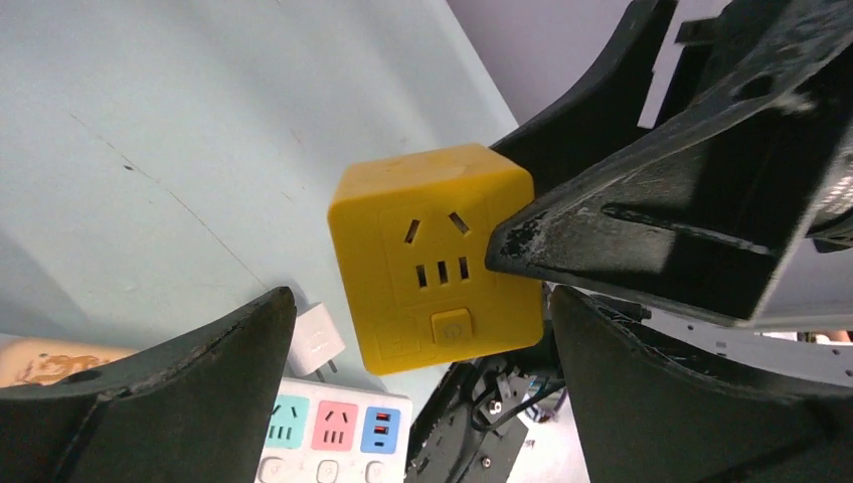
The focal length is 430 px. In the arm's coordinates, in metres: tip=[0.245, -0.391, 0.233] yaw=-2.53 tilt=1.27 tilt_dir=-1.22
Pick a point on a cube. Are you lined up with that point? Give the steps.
Cube: pixel (433, 267)
Where the gripper would land if lowered vertically: (422, 293)
Offset right in the picture ≈ -0.014 m (measured in the arm's xy plane; from this camera angle, the point appears right of the landing spot)
Offset up in the picture ≈ 0.003 m
Picture right, in the arm's axes = (cos(yaw), sin(yaw)) = (cos(-2.53), sin(-2.53)) = (-0.819, -0.574)
Picture up, in the arm's axes = (-sin(yaw), cos(yaw)) = (0.574, -0.819)
Move = offset right × picture right + offset up × picture up = -0.014 × (-0.819, -0.574) + 0.003 × (0.574, -0.819) = (0.013, 0.006) m
Goal = tip + move = (0.245, -0.391) + (0.013, 0.006) = (0.258, -0.385) m
Distance to move = √(0.013² + 0.006²) = 0.014 m
Lined up (within 0.02 m)? 0.014 < 0.02, so yes
